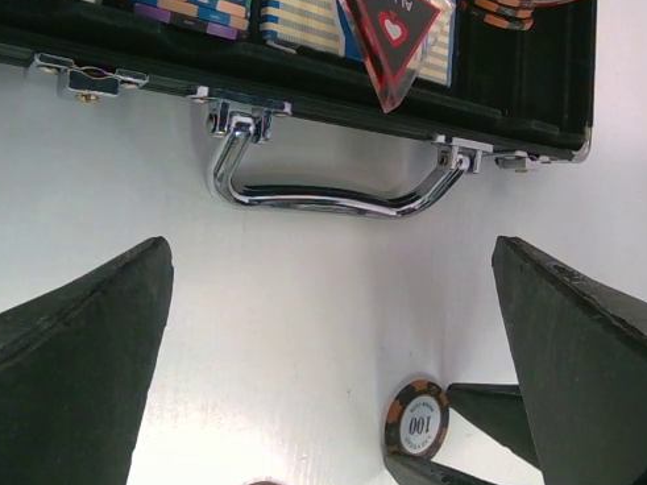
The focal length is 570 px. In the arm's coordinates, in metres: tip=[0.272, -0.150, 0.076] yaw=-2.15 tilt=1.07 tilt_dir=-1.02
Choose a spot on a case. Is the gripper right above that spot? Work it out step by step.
Case: at (509, 117)
Spot straight below the gripper: (213, 237)
Offset right in the image ≈ 0.124 m
Offset up in the image ≈ 0.050 m
Image right, in the arm's axes = (cos(yaw), sin(yaw)) = (cos(-2.15), sin(-2.15)) = (-0.547, -0.837)
Image up, in the arm's axes = (-sin(yaw), cos(yaw)) = (0.837, -0.547)
Move = offset right · image right + offset up · image up = 0.124 · (-0.547, -0.837) + 0.050 · (0.837, -0.547) = (-0.026, -0.131) m
New position = tip + move = (0.272, -0.150) + (-0.026, -0.131) = (0.246, -0.281) m
Distance to move = √((-0.026)² + (-0.131)²) = 0.134 m
Lined up (within 0.02 m)? 0.134 ≥ 0.02, so no
